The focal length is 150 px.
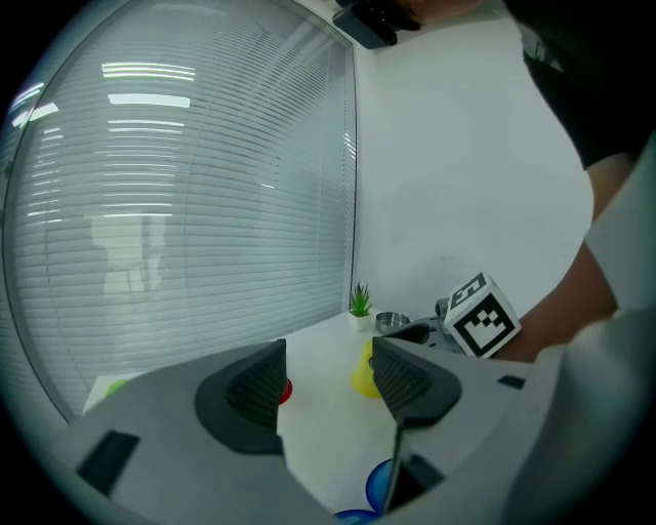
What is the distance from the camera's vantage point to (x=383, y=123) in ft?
1.698

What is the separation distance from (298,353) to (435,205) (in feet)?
1.965

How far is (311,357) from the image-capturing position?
0.308 meters

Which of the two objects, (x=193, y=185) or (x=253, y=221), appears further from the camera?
(x=253, y=221)

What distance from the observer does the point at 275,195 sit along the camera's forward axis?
0.403 meters

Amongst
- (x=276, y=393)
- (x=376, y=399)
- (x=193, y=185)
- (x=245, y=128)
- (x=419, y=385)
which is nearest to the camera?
(x=419, y=385)

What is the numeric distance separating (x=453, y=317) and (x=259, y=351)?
17.3cm

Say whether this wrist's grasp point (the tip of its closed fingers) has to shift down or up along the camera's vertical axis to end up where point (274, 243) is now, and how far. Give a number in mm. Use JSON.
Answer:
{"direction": "up", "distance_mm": 107}

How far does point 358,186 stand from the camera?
0.623 meters

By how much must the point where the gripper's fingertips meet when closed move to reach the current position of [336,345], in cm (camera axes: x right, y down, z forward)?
(1.2, 15.2, 24.7)

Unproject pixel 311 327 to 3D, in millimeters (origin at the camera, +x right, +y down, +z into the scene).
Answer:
(-52, 193, 434)

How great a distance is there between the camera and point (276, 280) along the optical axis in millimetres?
436

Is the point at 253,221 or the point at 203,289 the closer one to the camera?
the point at 203,289

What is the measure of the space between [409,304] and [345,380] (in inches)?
15.21

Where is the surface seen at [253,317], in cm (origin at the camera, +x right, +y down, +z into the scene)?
(-20.9, 15.4, 39.4)

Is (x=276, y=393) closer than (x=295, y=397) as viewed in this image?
Yes

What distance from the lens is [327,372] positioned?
0.265 m

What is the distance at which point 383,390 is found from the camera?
7.4 centimetres

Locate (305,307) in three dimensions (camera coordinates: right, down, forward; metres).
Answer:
(-0.079, 0.156, 0.524)

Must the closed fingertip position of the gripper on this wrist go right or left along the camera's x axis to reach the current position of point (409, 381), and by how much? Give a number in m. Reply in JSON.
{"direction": "right", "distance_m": 0.029}

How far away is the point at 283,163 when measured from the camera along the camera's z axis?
402 mm

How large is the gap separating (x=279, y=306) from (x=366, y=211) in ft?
1.595

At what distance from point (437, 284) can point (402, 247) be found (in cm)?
17.7

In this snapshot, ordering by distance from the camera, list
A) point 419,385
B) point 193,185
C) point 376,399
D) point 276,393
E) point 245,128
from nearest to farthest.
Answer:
1. point 419,385
2. point 276,393
3. point 376,399
4. point 193,185
5. point 245,128

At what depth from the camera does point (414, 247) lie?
19.73 inches

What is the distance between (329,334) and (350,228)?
422 mm

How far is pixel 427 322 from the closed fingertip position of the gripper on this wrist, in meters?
0.181
